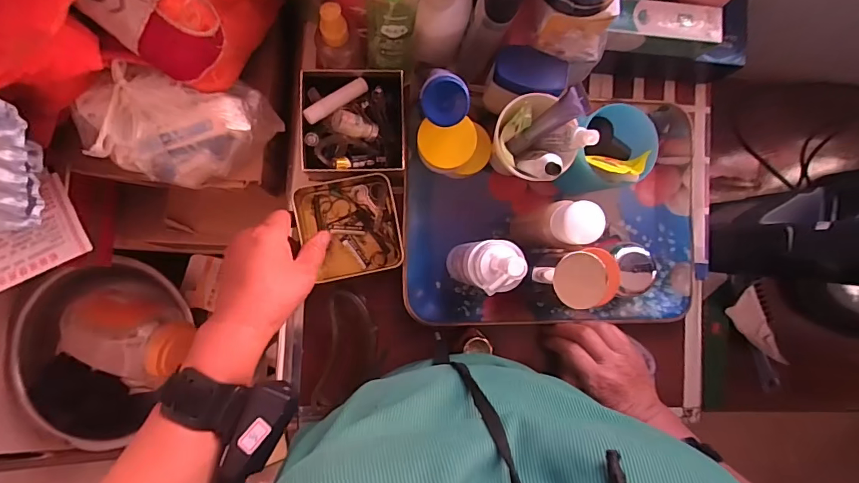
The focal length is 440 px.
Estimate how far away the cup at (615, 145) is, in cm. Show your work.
Opposite edges: (560, 193), (650, 118)
True span ≈ 11.8 cm
Apparent span = √((650 − 560)² + (193 − 118)²) = 117 px
Depth = focal length × true span ÷ apparent span = 440 × 11.8 ÷ 117 = 44.4 cm
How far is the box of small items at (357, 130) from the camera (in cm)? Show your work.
Opposite edges: (296, 122), (404, 122)
True span ≈ 10.8 cm
Apparent span = 404 − 296 = 108 px
Depth = focal length × true span ÷ apparent span = 440 × 10.8 ÷ 108 = 44.0 cm
